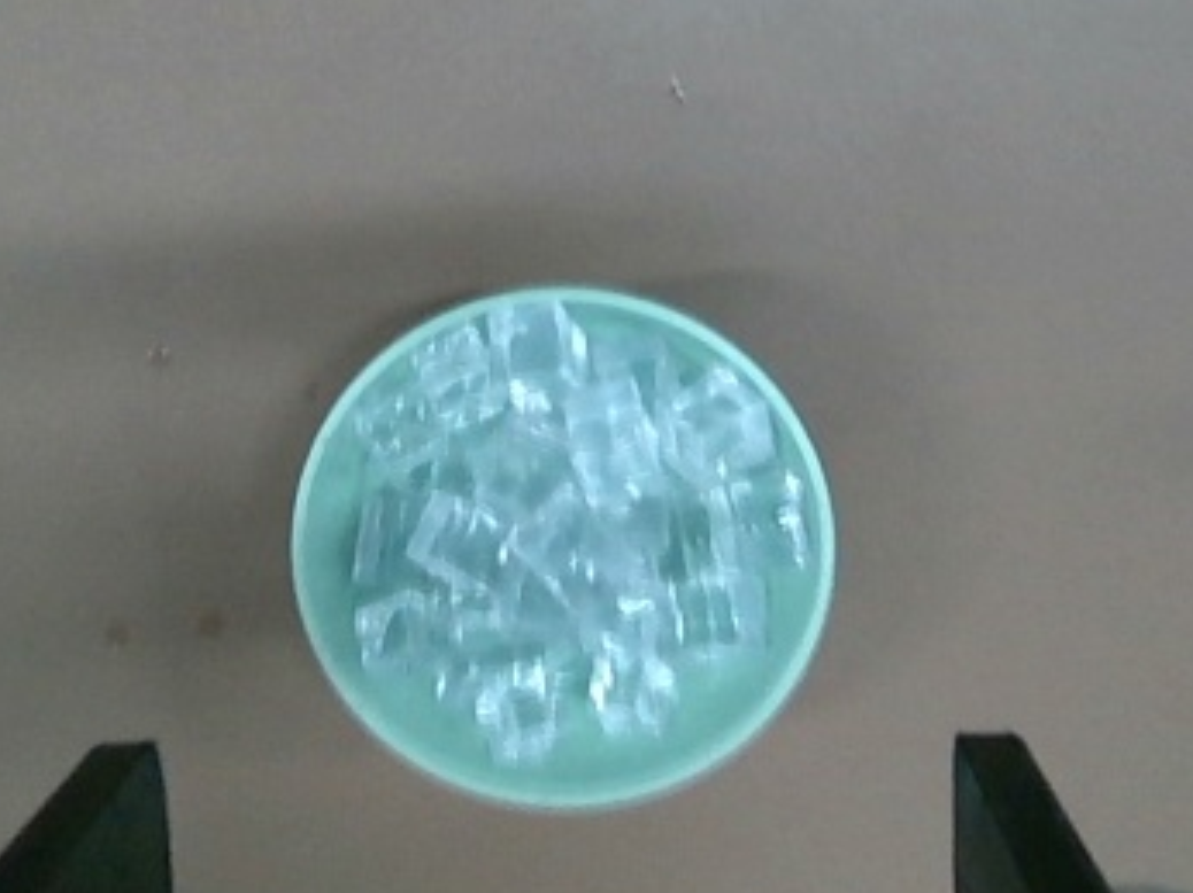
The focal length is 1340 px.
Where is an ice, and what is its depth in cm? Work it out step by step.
Pixel: (539, 343)
Opposite edges: (537, 301), (537, 415)
Size in the image = 415 − 301 = 114 px
Physical size ≈ 3.0 cm
Depth = focal length × physical size ÷ size in the image = 1340 × 3.0 ÷ 114 = 35.3 cm
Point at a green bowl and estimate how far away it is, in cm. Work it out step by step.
Pixel: (729, 705)
Opposite edges: (294, 548), (832, 548)
Size in the image = 832 − 294 = 538 px
Physical size ≈ 13.4 cm
Depth = focal length × physical size ÷ size in the image = 1340 × 13.4 ÷ 538 = 33.4 cm
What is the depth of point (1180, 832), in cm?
40.3
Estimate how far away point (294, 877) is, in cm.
40.3
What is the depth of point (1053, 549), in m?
0.388
